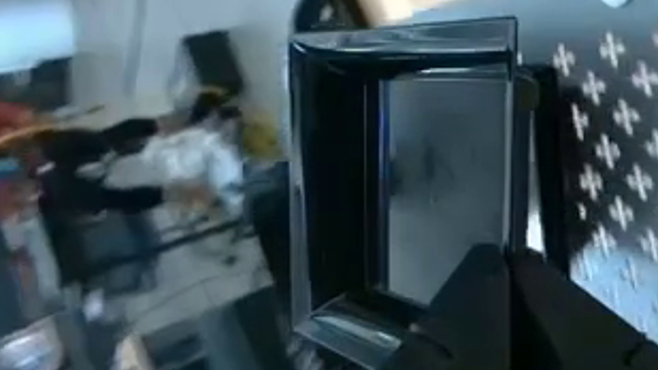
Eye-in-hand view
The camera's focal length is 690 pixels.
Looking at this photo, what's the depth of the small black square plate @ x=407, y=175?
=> 0.15 m.
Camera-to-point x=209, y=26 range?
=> 3.24 m.
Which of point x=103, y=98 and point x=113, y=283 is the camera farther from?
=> Point x=103, y=98.
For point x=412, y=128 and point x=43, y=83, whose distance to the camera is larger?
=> Point x=43, y=83.
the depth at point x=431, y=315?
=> 0.08 m.
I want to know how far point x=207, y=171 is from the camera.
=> 3.48 m.
